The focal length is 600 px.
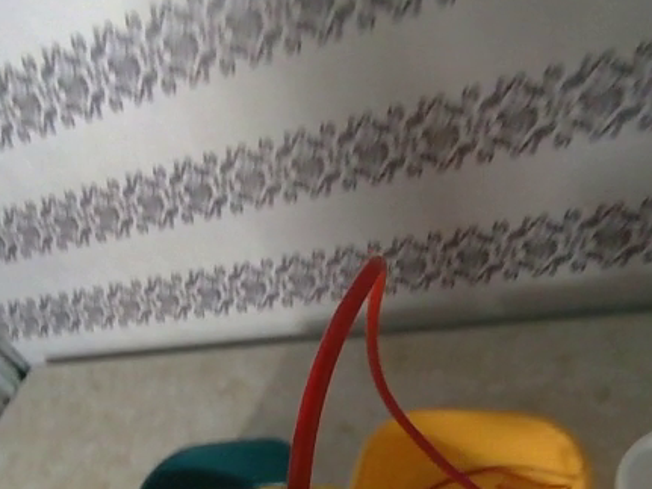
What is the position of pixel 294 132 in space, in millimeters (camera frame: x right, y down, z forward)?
(-28, -96, 526)

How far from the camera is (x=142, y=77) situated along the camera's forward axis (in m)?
0.519

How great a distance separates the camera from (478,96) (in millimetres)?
475

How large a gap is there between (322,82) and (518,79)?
0.486 feet

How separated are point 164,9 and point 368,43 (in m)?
0.163

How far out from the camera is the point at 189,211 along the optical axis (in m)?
0.607

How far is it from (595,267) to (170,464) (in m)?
0.423

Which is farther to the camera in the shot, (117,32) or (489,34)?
(117,32)

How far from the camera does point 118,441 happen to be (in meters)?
0.651

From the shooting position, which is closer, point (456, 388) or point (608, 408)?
point (608, 408)

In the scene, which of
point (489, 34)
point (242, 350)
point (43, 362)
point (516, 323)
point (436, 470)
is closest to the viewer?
point (489, 34)

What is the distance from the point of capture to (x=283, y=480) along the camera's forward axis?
51.8cm

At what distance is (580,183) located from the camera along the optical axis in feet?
1.656

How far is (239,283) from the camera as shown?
663mm

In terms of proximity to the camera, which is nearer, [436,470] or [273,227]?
[436,470]

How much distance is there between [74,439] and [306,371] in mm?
300

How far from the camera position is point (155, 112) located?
21.23 inches

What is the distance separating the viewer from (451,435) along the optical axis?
1.536ft

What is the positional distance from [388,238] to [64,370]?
0.509 metres

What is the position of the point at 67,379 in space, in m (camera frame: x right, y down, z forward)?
(-0.353, 0.183, 0.779)

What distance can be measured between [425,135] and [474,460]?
0.267 metres

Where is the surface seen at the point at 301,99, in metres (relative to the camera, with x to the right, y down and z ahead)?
(-0.021, -0.119, 0.504)

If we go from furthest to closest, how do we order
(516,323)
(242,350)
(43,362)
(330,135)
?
(43,362) → (242,350) → (516,323) → (330,135)
